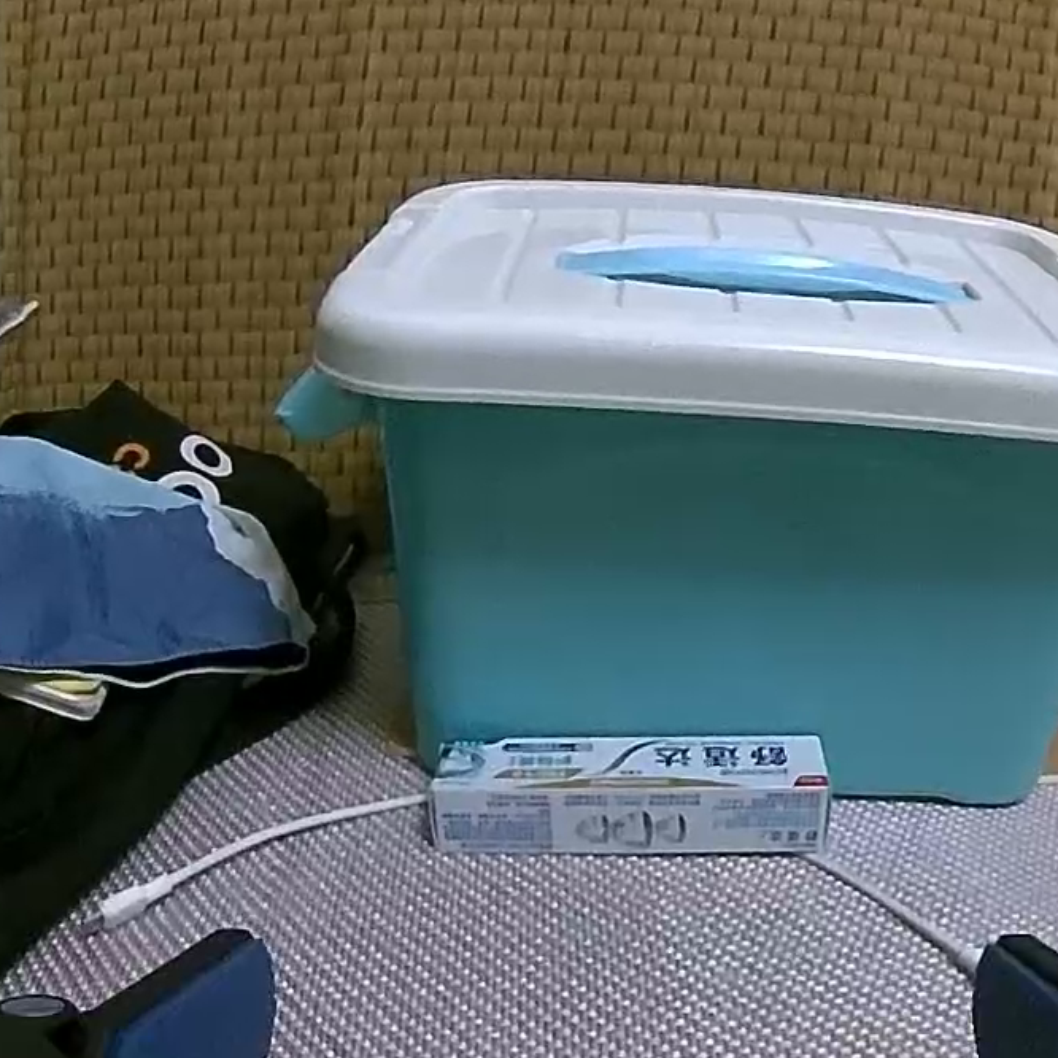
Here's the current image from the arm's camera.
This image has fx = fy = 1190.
In this image, is the toothpaste box at [633, 795] narrower than 6.6cm?
A. Yes
B. No
=> A.
which is deeper the lid at [499, 293] or the pale blue handle at [756, 270]
A. the pale blue handle
B. the lid
=> A.
What's the end-to-end length of the toothpaste box at [633, 795]?
A. 2.9cm
B. 12.0cm
C. 5.9cm
=> B.
How far away does the teal storage box at [720, 456] sit from the point where this was shot?
A. 14.9cm
B. 6.8cm
C. 32.4cm
D. 3.1cm
=> C.
